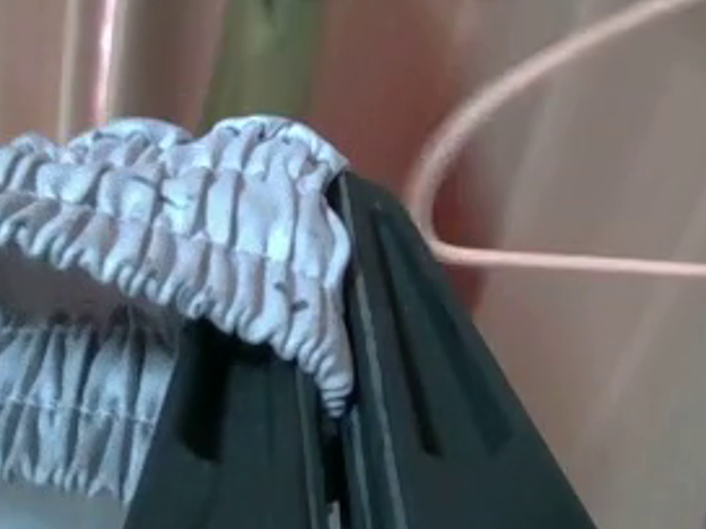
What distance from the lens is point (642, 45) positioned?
0.528 metres

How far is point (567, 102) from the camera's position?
0.560 meters

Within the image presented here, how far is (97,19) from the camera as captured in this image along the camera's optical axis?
0.636 m

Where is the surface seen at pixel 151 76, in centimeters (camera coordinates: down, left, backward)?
(-14.9, 15.9, -64.7)

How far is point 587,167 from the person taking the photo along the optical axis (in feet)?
1.881

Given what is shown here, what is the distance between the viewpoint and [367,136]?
0.616 meters

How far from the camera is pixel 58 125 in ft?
2.410

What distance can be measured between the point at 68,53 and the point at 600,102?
1.400 ft

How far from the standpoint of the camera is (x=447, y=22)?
55.5 cm

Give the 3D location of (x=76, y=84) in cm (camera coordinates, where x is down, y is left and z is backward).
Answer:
(-15.3, 23.5, -68.6)

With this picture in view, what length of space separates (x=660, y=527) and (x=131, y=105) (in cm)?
53.5

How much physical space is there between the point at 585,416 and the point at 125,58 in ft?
1.464

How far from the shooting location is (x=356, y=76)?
591 mm

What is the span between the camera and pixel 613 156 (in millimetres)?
564

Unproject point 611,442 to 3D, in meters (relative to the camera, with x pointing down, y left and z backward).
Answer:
(0.133, -0.191, -0.661)
